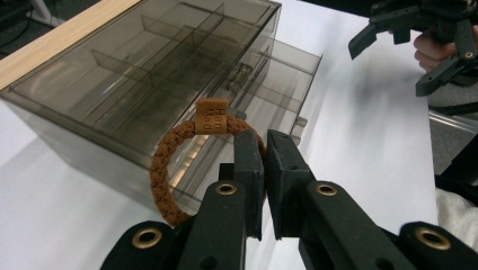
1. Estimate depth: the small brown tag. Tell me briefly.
Somewhere near 100 mm.
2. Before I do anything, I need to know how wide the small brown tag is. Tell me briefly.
Probably around 12 mm.
